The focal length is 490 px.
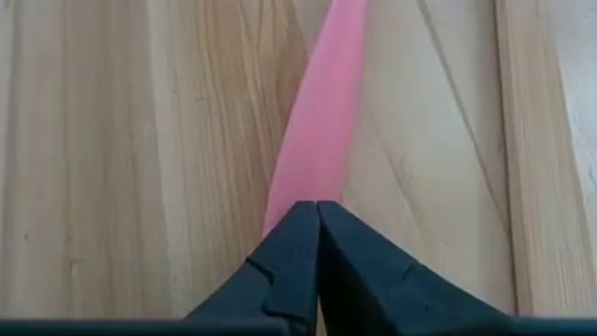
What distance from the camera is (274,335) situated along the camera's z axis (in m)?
0.04

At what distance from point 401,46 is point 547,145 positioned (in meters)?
0.05

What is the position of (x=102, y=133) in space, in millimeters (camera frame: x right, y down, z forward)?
(-47, -8, 115)

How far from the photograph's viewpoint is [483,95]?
152mm

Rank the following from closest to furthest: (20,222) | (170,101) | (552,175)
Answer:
(20,222) → (170,101) → (552,175)

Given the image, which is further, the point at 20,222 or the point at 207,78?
the point at 207,78

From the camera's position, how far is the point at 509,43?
16.5 cm

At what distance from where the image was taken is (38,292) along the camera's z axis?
0.320ft

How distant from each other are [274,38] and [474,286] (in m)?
0.08

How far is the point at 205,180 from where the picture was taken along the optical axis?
0.12 m

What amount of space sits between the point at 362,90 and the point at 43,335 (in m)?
0.12

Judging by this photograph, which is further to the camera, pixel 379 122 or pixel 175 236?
pixel 379 122

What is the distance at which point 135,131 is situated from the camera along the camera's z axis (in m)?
0.12

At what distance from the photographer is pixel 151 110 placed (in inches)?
4.74

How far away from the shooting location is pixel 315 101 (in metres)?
0.13

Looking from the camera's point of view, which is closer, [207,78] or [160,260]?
[160,260]

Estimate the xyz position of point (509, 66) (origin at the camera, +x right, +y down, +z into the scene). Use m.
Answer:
(0.068, -0.033, 0.161)

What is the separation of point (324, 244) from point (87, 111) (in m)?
0.07

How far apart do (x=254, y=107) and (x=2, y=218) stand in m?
0.06

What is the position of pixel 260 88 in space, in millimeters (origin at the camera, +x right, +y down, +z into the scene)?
(-10, -21, 132)

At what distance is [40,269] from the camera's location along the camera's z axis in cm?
9.9

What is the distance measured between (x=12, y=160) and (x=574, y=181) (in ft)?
0.49

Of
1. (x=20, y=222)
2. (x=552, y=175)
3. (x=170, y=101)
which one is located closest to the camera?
(x=20, y=222)
